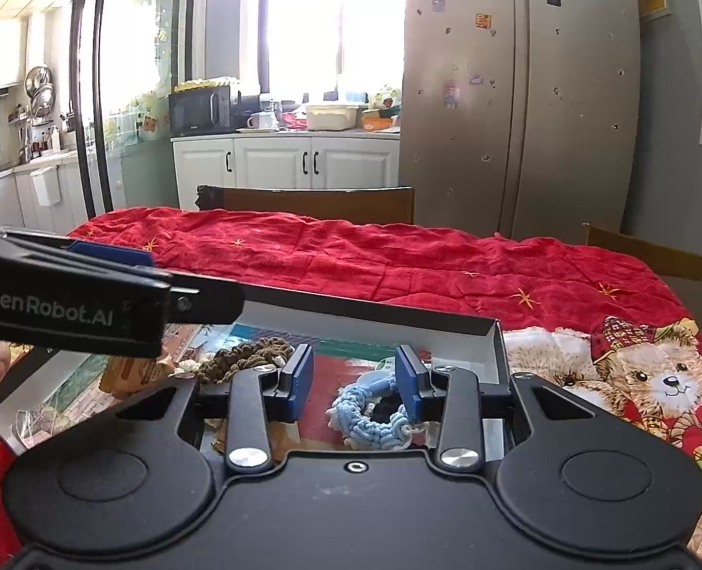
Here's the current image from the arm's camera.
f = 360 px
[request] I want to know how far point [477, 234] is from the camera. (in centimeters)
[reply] 127.1
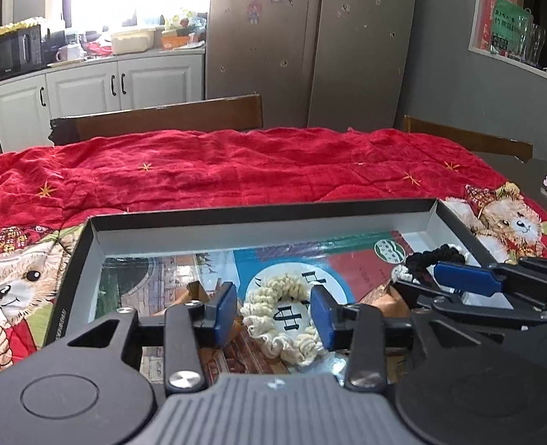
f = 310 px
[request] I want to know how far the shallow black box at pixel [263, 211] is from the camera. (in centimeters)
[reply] 24.6
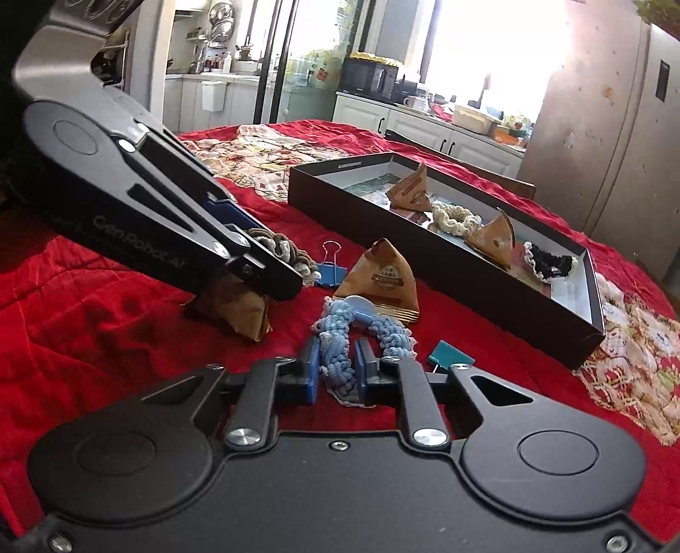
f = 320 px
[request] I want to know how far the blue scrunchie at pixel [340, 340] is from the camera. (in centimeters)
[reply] 13.2
